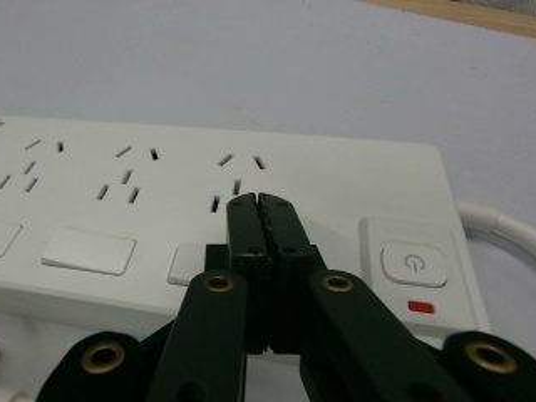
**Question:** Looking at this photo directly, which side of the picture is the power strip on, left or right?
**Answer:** left

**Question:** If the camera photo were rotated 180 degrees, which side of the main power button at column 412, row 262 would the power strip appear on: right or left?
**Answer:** right

